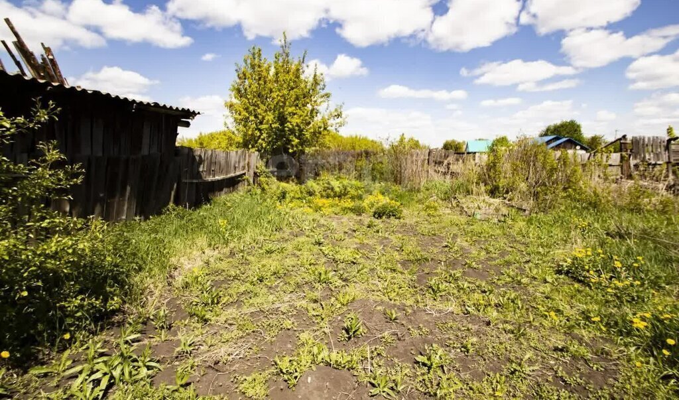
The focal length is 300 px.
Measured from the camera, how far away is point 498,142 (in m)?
9.82

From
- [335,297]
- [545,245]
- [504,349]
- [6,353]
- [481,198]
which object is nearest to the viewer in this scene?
[6,353]

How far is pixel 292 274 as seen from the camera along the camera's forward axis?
410 cm

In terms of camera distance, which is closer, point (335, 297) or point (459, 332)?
point (459, 332)

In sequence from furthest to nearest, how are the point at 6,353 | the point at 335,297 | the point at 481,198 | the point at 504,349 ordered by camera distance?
1. the point at 481,198
2. the point at 335,297
3. the point at 504,349
4. the point at 6,353

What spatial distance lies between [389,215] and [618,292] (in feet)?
14.5

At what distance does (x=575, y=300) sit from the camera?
3.54 meters

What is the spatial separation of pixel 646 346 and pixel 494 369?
1.50 meters

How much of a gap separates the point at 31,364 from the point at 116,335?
1.87 feet

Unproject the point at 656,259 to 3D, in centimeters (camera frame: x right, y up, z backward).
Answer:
(449, -84, -424)

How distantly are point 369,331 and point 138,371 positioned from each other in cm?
200

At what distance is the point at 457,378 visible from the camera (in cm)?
240

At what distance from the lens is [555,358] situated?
263 centimetres

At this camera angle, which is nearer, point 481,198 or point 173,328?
point 173,328

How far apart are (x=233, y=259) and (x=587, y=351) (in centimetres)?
425

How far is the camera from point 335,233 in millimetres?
5836

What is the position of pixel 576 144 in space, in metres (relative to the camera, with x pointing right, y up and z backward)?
(26.64, 6.26, -33.62)

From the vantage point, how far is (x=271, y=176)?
10375mm

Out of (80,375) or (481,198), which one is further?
(481,198)

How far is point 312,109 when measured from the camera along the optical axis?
1274 centimetres

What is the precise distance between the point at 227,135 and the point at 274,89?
3.88m

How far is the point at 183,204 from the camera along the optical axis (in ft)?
23.2

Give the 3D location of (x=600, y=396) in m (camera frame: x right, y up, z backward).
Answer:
(1.95, -1.47, -2.23)
